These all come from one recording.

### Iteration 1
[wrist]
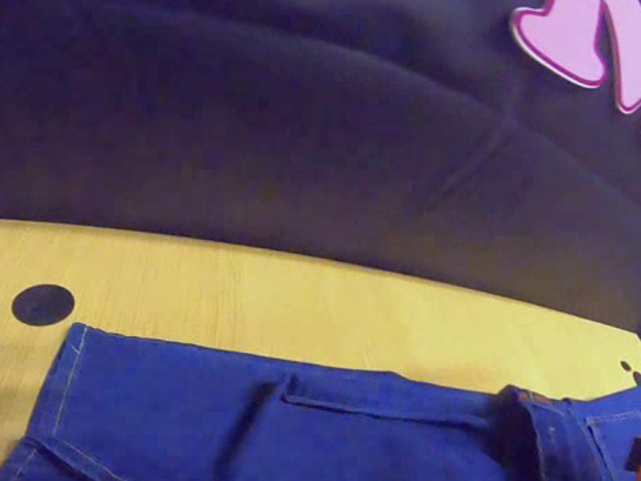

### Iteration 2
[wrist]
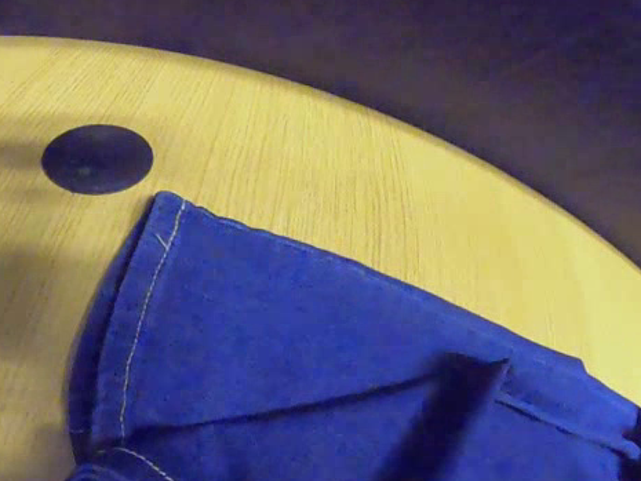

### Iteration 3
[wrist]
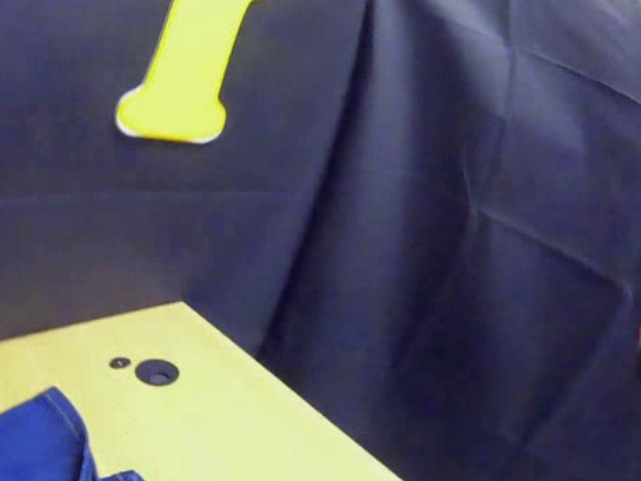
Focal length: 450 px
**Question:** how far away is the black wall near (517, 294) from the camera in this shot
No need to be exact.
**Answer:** 0.71 meters

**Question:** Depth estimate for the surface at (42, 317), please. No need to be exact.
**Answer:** 0.43 meters

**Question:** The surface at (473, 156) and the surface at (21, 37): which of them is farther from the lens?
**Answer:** the surface at (473, 156)

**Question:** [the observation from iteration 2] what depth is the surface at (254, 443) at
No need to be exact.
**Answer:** 0.15 meters

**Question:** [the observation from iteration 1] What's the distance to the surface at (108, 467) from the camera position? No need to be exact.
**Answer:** 0.19 meters

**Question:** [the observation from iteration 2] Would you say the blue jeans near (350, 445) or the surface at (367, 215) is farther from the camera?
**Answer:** the surface at (367, 215)

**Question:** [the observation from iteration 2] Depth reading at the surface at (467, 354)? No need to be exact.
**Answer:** 0.21 meters

